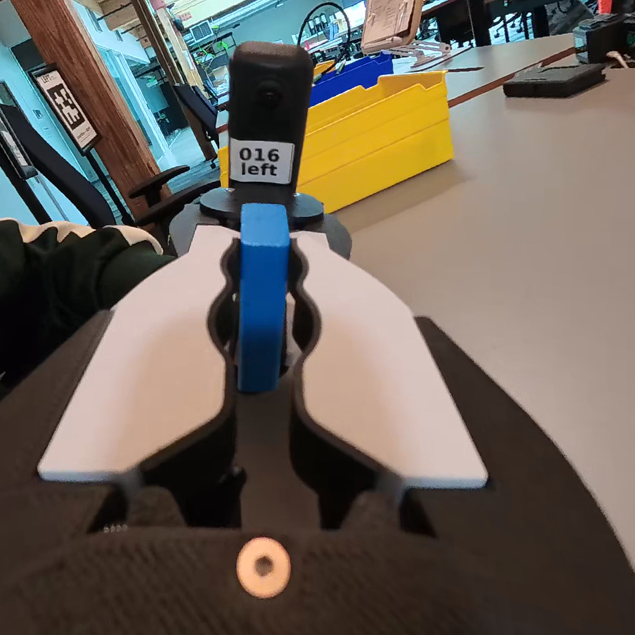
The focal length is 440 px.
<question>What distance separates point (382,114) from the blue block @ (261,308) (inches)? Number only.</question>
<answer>16.6</answer>
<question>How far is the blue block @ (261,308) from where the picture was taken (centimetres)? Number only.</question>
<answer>13.6</answer>
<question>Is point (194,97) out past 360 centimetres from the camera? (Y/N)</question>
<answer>N</answer>
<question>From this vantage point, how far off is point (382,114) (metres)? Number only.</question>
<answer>0.479</answer>
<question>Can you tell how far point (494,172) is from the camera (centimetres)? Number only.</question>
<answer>47.0</answer>
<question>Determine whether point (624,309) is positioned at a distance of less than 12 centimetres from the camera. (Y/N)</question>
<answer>N</answer>
